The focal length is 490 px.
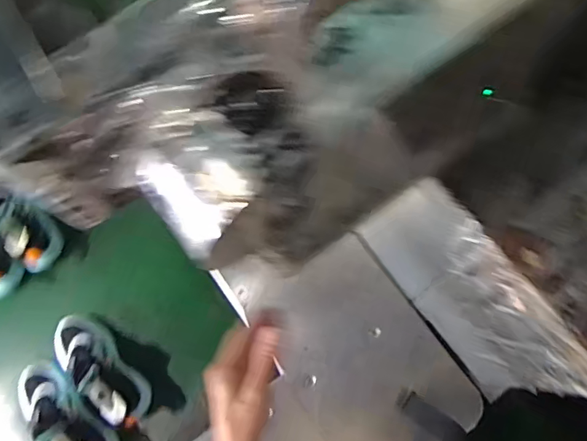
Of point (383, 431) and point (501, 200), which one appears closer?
point (501, 200)

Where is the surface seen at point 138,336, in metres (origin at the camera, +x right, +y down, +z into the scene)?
(-0.270, 0.203, 0.872)

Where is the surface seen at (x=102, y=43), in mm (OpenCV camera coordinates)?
(-92, -86, 239)

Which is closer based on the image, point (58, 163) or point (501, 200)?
point (58, 163)

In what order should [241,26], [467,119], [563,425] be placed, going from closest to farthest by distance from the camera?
[241,26] → [467,119] → [563,425]

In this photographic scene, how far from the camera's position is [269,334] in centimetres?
50.1

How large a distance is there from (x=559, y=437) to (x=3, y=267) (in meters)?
1.479

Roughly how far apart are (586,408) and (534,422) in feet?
0.562

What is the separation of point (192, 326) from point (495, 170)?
24.90 inches

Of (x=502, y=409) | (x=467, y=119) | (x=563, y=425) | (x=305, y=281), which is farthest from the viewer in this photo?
(x=502, y=409)

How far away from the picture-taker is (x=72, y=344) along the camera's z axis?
819mm

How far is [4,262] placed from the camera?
849 mm

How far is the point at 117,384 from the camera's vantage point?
0.774 meters

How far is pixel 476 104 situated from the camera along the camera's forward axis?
15.27 inches

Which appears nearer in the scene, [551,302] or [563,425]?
[551,302]

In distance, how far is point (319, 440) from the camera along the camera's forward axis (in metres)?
0.773

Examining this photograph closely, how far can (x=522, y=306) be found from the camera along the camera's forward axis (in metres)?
0.440

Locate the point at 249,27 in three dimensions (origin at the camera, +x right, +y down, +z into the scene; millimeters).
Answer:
(-21, -92, 231)

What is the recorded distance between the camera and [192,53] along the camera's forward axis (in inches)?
9.34

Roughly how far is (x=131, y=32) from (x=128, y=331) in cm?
72.9

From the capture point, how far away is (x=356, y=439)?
0.903 m

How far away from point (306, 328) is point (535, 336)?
414mm

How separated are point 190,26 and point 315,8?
62 mm
